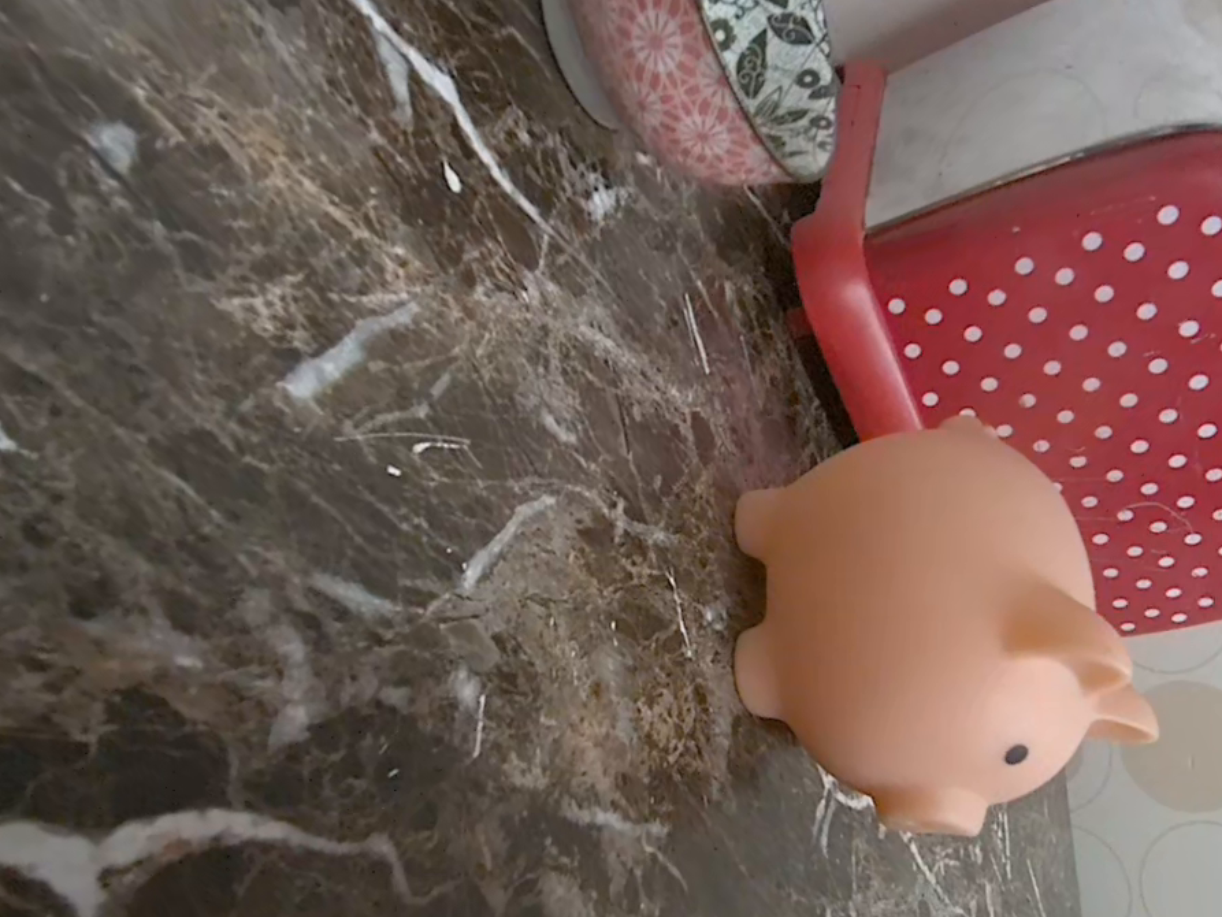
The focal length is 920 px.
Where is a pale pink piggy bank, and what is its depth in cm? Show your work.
Pixel: (931, 650)
Edges: (753, 710), (1088, 563)
Apparent size = sqrt((1088 - 753)^2 + (710 - 563)^2) = 366 px
Physical size: about 10.9 cm
Distance = focal length * physical size / apparent size = 920 * 10.9 / 366 = 27.4 cm
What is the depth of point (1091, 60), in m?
0.36
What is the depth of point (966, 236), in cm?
34.6
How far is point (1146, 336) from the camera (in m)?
0.35
